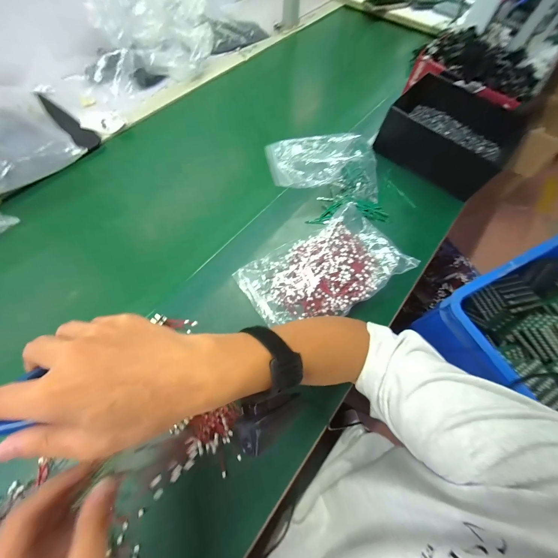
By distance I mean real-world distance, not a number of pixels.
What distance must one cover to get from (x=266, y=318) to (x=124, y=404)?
237 mm

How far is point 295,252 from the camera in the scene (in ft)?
1.276

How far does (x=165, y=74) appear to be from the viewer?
64.8 centimetres

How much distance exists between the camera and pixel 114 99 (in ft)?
1.918

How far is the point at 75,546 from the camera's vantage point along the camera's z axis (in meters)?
0.163

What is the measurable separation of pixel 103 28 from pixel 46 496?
920 mm

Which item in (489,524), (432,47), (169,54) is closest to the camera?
(489,524)

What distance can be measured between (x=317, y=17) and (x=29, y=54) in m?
1.381

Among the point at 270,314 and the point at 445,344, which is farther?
the point at 445,344

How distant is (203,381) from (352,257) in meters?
0.284

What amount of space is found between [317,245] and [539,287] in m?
0.777

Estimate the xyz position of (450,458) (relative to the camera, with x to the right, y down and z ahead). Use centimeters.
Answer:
(13.5, 14.1, 18.6)

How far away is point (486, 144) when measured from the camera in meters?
0.521

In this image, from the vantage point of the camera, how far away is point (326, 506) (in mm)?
359

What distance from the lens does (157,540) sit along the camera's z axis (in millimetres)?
271

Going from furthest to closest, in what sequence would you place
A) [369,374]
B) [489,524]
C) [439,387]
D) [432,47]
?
[432,47] > [369,374] > [439,387] > [489,524]

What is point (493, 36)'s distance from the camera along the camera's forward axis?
0.730 m

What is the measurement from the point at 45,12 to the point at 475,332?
203.7cm

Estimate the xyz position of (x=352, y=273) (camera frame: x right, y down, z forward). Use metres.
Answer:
(0.110, -0.008, 0.356)

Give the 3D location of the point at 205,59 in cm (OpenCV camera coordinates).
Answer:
(-19.3, -57.3, 62.0)

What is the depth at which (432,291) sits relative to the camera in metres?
0.764

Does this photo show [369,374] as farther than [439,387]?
Yes

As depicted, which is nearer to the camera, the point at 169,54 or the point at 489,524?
the point at 489,524
